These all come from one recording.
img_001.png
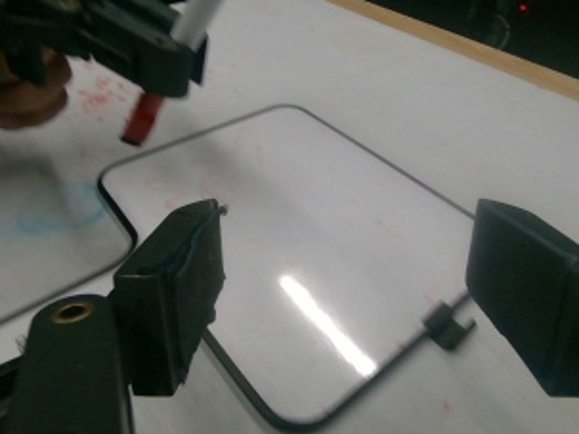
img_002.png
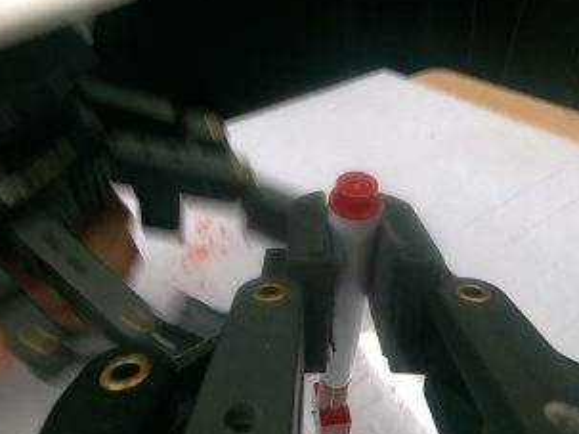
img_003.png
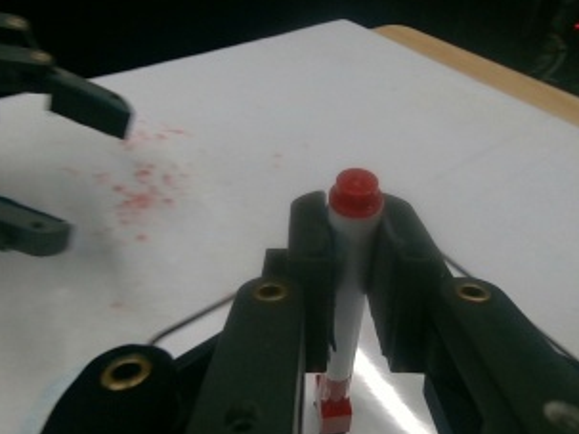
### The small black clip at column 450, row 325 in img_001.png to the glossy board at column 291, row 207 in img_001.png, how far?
approximately 107mm

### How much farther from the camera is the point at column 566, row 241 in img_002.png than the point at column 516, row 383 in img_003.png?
209mm

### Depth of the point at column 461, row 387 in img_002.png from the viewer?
approximately 62mm

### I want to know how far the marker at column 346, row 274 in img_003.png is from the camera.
approximately 92mm

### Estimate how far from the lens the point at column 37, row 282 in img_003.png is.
approximately 217mm

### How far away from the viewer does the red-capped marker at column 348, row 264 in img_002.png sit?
approximately 91mm

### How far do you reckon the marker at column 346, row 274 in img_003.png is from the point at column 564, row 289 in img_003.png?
approximately 178mm

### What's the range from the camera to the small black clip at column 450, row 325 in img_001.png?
approximately 182mm

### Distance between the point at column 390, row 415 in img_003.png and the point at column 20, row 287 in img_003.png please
approximately 187mm

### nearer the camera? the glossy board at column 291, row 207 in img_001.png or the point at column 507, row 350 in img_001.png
the point at column 507, row 350 in img_001.png

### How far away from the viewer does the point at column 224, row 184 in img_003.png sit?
approximately 273mm

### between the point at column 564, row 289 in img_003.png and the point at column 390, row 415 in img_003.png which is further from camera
the point at column 564, row 289 in img_003.png

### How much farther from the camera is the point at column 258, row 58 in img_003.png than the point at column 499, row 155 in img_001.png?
129mm

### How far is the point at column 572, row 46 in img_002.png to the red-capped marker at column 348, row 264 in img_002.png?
approximately 1622mm

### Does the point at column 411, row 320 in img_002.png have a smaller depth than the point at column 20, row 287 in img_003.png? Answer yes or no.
yes

